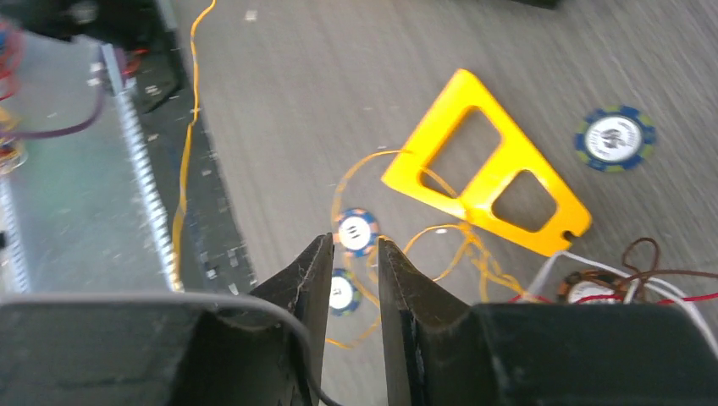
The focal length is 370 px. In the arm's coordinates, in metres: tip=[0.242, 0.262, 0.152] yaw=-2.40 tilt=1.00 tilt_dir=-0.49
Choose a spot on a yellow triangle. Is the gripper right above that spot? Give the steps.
Yellow triangle: at (465, 96)
Spot straight below the gripper: (441, 232)
Offset right in the image ≈ 0.022 m
Offset up in the image ≈ 0.092 m
Image right, in the arm's axes = (cos(yaw), sin(yaw)) = (cos(-2.40), sin(-2.40)) = (-0.737, -0.675)
Image up, in the arm's axes = (-sin(yaw), cos(yaw)) = (0.675, -0.737)
Move = offset right × image right + offset up × image up = 0.022 × (-0.737, -0.675) + 0.092 × (0.675, -0.737) = (0.046, -0.083) m
New position = tip + move = (0.242, 0.262) + (0.046, -0.083) = (0.288, 0.179) m
Length of the move = √(0.046² + (-0.083)²) = 0.095 m
Lined up (within 0.02 m)? 0.095 ≥ 0.02, so no
